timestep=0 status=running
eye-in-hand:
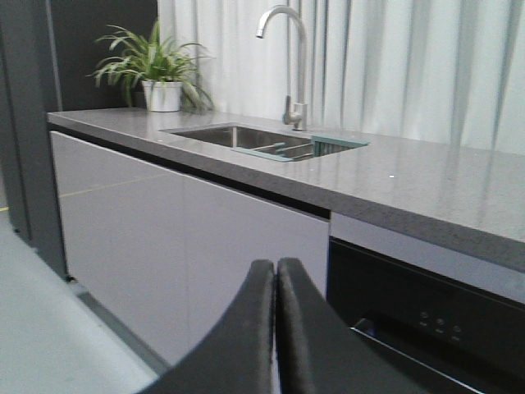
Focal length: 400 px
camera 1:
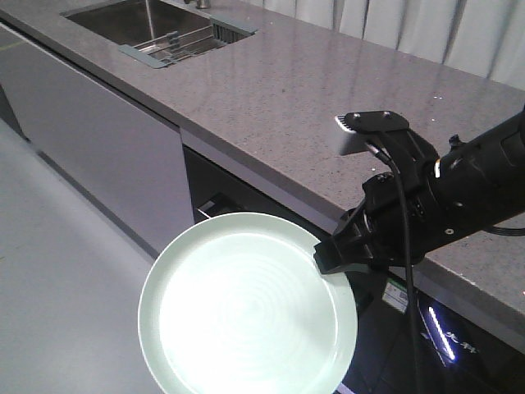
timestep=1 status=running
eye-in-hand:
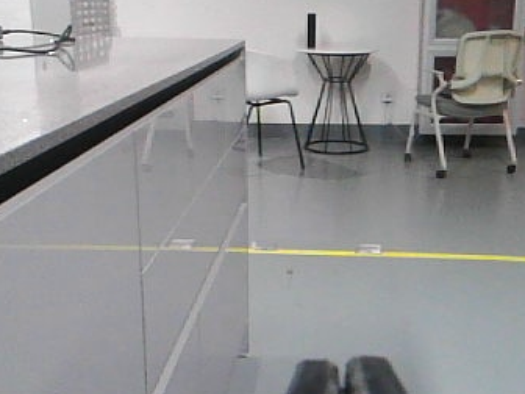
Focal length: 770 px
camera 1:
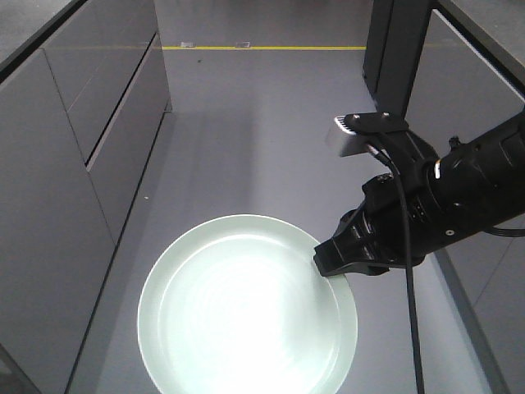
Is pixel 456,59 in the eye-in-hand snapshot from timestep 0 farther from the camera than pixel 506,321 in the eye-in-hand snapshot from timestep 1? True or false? false
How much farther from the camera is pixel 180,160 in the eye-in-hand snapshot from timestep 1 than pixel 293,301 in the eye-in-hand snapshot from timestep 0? 113.6 centimetres
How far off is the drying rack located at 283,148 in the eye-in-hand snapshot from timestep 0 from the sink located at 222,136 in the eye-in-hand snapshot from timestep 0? 36.7 centimetres
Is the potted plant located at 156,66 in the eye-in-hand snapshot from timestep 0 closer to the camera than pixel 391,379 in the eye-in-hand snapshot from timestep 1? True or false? false
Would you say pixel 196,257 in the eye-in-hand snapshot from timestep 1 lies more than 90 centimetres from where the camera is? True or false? true
